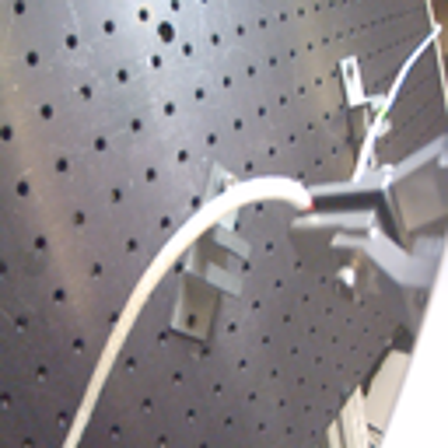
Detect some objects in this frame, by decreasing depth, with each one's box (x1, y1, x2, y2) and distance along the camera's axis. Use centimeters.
1. metal bracket: [340, 56, 392, 150], 32.1 cm
2. metal bracket: [172, 164, 252, 340], 21.5 cm

